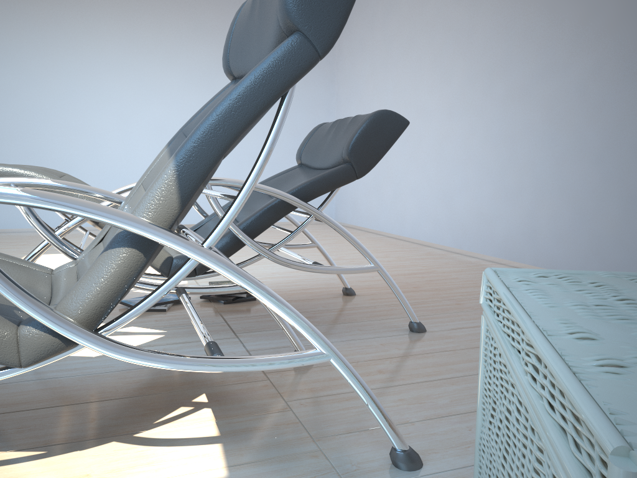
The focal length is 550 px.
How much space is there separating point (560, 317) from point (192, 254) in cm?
67

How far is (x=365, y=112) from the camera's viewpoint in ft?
21.1

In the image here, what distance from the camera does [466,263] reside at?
4251 millimetres

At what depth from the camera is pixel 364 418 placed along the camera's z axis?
1560mm

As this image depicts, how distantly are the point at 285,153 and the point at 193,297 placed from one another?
4.34m

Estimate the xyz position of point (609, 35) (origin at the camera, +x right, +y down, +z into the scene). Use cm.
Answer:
(172, -120, 325)

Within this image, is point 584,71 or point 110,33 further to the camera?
point 110,33

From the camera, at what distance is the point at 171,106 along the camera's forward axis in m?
6.58

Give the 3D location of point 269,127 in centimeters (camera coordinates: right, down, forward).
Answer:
(-63, -142, 701)

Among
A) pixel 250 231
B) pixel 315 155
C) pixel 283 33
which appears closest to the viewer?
pixel 283 33

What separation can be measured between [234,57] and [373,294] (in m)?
1.81

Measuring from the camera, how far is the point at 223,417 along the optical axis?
156 centimetres

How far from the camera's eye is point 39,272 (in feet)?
5.15

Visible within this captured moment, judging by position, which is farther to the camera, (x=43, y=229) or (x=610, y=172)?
(x=610, y=172)

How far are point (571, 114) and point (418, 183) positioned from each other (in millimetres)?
1944

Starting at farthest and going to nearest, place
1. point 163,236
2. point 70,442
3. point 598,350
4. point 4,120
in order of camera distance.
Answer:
point 4,120, point 70,442, point 163,236, point 598,350

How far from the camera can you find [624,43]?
3163 millimetres

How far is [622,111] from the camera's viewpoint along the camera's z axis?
3190mm

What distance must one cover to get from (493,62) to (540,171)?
3.30ft

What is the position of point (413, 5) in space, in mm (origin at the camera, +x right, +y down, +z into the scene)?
(917, -2253, 5335)

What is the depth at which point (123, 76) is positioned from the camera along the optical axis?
6362 mm

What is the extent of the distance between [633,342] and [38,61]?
22.1 feet

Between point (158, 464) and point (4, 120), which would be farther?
point (4, 120)
